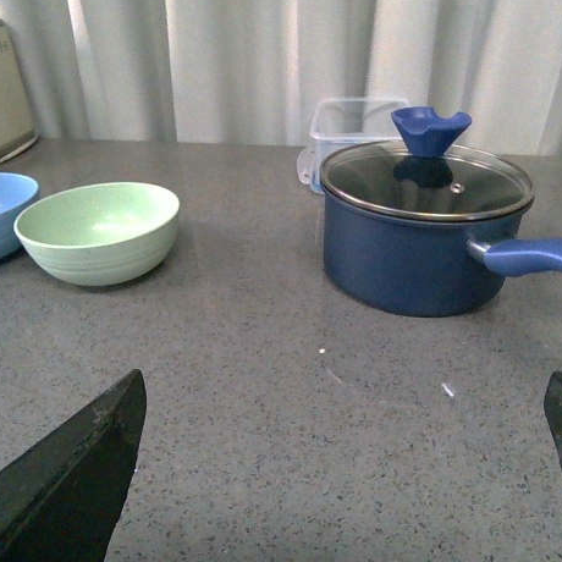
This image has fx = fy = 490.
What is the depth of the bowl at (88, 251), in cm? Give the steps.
Physical size: about 12.4 cm
Opposite edges: (16, 233), (176, 233)
Size in the image = 176 - 16 = 160 px
Depth = focal length * physical size / size in the image = 490 * 12.4 / 160 = 38.0 cm
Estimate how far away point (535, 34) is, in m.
0.653
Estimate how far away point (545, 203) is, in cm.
57.2
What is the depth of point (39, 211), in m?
0.422
